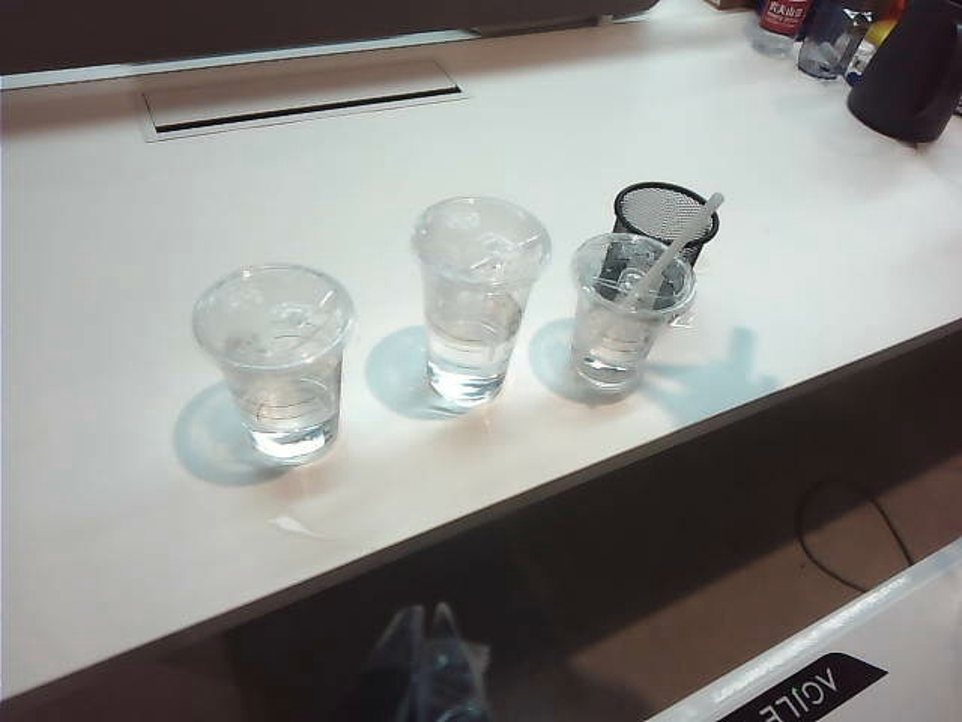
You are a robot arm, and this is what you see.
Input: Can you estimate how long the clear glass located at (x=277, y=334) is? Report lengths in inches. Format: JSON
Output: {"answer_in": 5.3}
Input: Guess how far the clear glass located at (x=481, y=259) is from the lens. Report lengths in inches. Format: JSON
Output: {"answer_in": 18.2}
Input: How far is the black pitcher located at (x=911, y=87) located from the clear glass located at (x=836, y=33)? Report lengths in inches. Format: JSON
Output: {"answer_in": 7.0}
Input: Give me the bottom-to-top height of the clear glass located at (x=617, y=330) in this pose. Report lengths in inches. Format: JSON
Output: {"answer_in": 4.4}
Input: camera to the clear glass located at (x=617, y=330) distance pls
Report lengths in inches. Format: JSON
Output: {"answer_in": 20.7}
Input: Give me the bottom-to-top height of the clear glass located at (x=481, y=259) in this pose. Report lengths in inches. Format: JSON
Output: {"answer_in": 5.8}
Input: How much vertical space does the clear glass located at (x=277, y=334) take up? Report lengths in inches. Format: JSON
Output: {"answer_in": 5.0}
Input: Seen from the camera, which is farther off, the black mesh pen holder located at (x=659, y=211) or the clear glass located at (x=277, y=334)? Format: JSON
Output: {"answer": "black mesh pen holder"}
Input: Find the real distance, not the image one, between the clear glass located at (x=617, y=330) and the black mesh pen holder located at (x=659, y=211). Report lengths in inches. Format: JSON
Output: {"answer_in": 5.9}
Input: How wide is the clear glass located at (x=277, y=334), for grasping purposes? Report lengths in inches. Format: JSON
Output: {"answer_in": 3.4}
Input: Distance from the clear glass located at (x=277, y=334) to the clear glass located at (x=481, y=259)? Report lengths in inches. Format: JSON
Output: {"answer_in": 5.6}
